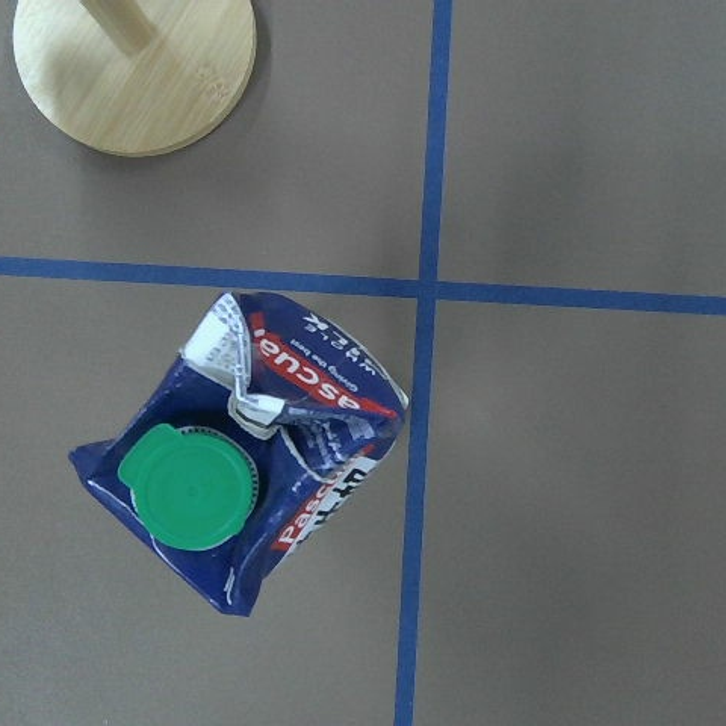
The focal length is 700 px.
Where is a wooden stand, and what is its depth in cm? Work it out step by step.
Location: (135, 79)
Opposite edges: (21, 77), (248, 77)
Span in the image = 248 - 21 = 227 px
Physical span ≈ 12.1 cm
Distance from the camera = focal length * physical span / span in the image = 700 * 12.1 / 227 = 37.3 cm
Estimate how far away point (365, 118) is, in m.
0.385
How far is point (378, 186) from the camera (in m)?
0.385
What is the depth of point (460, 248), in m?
0.385
